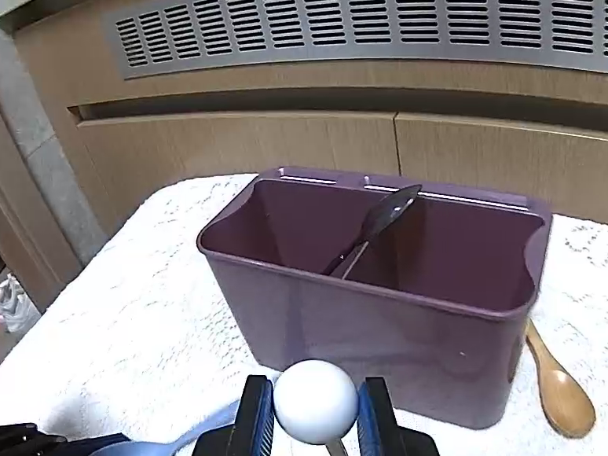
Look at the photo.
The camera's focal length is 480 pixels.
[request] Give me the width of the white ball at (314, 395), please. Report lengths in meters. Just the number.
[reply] 0.020
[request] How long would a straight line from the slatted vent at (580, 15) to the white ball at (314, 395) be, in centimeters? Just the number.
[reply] 30.3
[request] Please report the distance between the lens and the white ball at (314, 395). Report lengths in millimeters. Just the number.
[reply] 114
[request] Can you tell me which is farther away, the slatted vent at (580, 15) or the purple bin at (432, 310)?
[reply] slatted vent
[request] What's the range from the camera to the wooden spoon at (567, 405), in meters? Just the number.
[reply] 0.249
